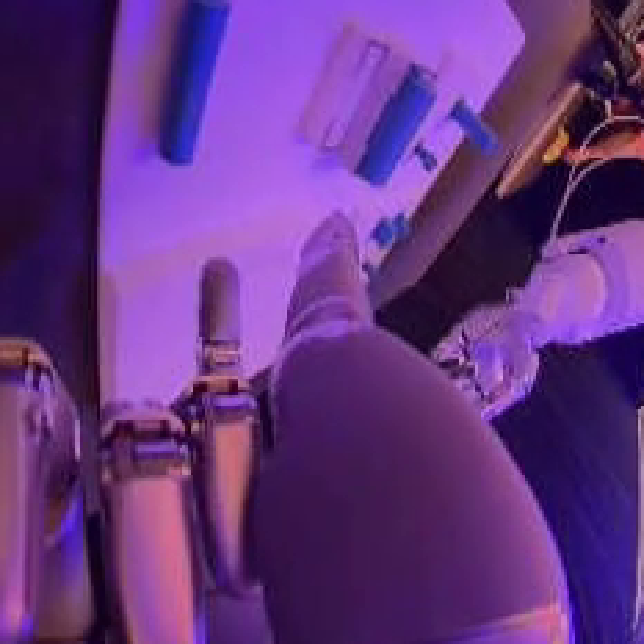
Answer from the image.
> Please compute the straight-line distance between the spot at pixel x=128, y=211 and the spot at pixel x=219, y=81. Use centimeters. Tell me briefly.
The distance is about 5.8 centimeters.
> What's the camera depth reading for the spot at pixel x=219, y=81? Use centimeters. Tell me briefly.
Looks like 13.6 centimeters.
> What distance separates the spot at pixel x=404, y=89 from the spot at pixel x=266, y=258? Use centimeters. Tell me briefly.
roughly 12.9 centimeters
> Which is nearer to the camera, would you say: the spot at pixel x=117, y=319 or the spot at pixel x=239, y=103? Tell me briefly.
That's the spot at pixel x=239, y=103.
> Is the spot at pixel x=404, y=89 less than 45 centimeters out from the lens?
Yes
